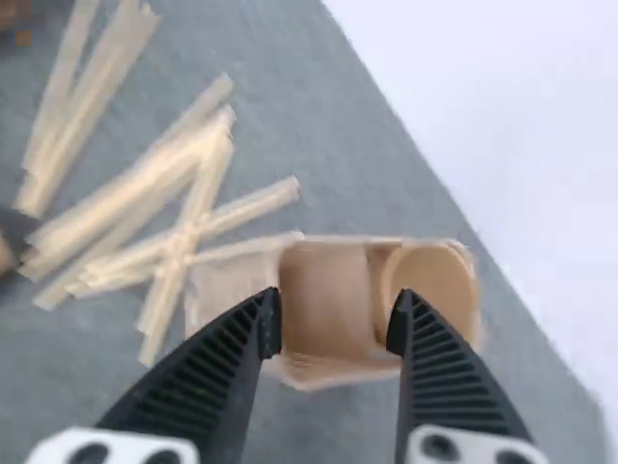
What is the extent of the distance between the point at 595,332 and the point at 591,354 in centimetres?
4.1

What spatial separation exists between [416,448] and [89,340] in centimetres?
28.8

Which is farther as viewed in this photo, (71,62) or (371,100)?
(371,100)

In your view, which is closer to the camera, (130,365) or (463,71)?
(130,365)

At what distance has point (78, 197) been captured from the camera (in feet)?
1.03

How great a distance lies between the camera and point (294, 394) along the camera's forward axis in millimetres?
373

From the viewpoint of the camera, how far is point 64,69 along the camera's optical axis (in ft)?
1.07

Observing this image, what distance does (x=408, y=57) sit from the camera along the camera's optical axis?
1.483 feet

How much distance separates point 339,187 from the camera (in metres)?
0.45

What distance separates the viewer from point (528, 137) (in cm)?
42.4

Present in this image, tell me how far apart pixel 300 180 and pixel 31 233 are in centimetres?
22.4

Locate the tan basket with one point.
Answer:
(328, 362)

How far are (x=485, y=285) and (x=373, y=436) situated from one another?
0.791 ft

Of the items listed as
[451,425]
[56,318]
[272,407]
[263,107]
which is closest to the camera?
[451,425]

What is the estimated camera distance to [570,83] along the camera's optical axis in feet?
1.22

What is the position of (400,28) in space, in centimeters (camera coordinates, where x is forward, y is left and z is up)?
(44.0, -8.1, 20.5)

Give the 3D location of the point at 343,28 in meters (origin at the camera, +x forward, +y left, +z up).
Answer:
(0.481, -0.026, 0.225)

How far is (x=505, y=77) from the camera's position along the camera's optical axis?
1.324ft
